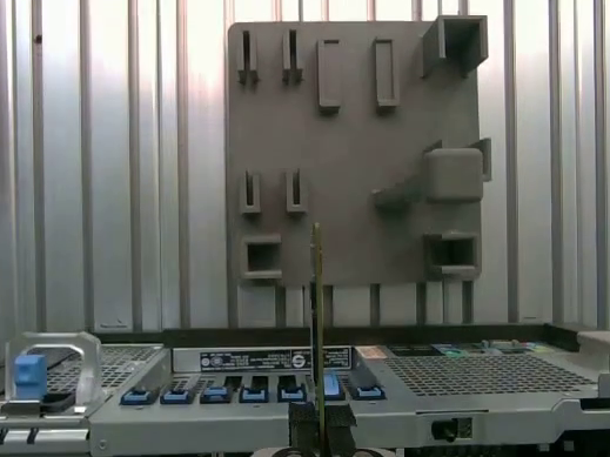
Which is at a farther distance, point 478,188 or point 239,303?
point 239,303

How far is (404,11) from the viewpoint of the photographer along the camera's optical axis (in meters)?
0.404

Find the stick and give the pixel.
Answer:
(317, 301)

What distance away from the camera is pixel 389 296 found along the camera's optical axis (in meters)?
0.393

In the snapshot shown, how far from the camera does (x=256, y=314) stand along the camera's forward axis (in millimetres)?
386

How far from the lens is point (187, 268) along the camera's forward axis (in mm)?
384

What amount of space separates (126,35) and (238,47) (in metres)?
0.102

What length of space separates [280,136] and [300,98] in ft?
0.118

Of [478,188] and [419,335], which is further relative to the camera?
[419,335]

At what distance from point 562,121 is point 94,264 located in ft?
1.363

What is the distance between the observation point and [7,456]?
0.210 m

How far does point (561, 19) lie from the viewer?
414 millimetres

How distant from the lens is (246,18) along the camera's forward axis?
39.5 centimetres

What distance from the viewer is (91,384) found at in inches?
9.29

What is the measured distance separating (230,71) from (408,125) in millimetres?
152

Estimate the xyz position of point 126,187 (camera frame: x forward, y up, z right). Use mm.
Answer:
(381, 34, -148)

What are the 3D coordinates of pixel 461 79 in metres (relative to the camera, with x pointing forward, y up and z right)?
(0.396, 0.124, 0.130)

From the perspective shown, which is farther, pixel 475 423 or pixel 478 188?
pixel 478 188
